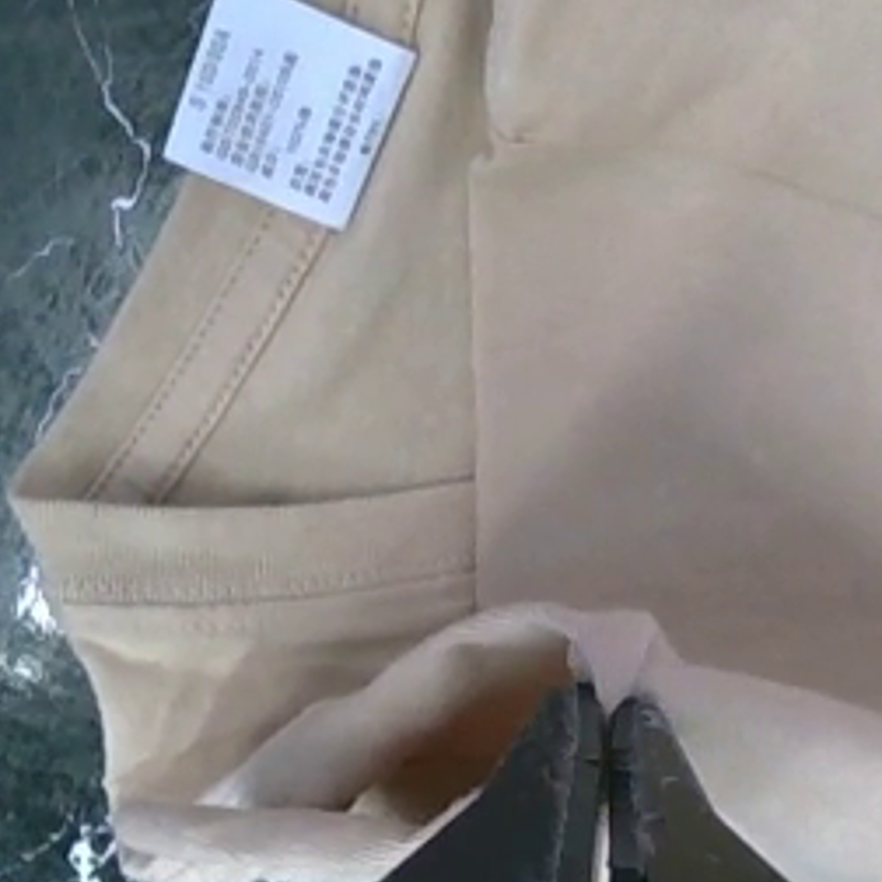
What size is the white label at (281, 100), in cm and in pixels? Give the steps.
Physical span ≈ 3.1 cm
Endpoints: (195, 64), (382, 142)
Span in pixels = √((382 − 195)² + (142 − 64)²) = 203 px
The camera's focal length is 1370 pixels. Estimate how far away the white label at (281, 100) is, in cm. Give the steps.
Depth = focal length × physical span / span in pixels = 1370 × 3.1 / 203 = 20.9 cm
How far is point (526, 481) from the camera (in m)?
0.233
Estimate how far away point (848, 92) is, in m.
0.214
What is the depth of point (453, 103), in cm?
21.6
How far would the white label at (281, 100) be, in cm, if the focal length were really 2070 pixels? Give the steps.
Depth = focal length × physical span / span in pixels = 2070 × 3.1 / 203 = 31.6 cm
